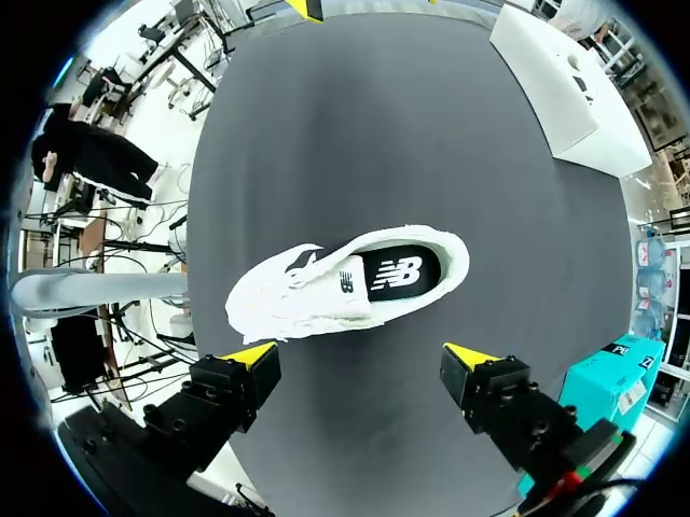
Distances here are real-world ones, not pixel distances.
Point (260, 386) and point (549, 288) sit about 39 cm from each other.
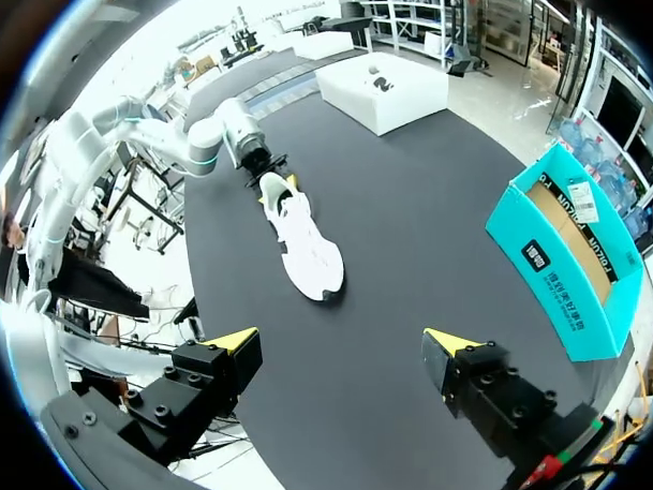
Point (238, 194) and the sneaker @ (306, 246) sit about 35 cm from each other.
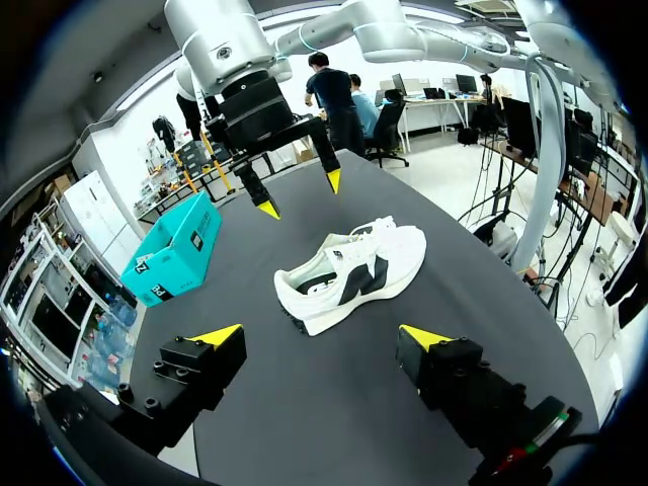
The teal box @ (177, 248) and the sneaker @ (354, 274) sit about 47 cm from each other.
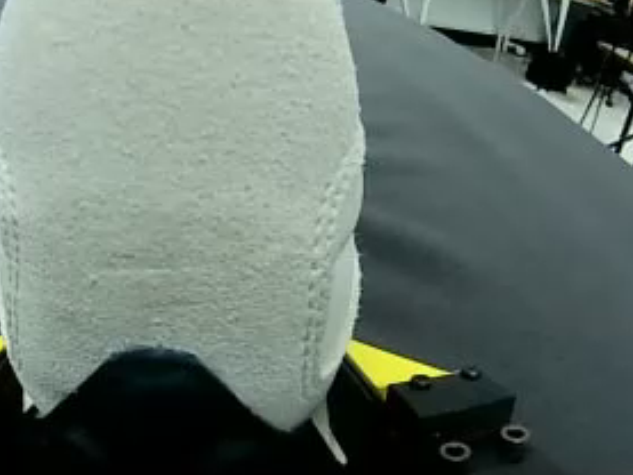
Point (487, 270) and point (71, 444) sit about 17 cm from each other.
